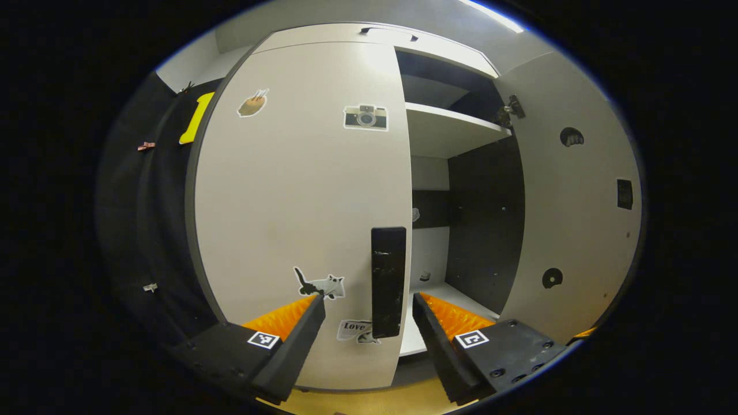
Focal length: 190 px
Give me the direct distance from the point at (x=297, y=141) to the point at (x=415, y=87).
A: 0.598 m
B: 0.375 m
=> B
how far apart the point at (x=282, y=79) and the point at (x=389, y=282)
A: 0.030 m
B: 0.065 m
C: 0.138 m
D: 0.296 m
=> D
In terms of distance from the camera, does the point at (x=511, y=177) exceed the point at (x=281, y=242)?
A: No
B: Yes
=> B
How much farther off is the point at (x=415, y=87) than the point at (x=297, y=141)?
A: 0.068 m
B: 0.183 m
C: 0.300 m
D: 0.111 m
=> B
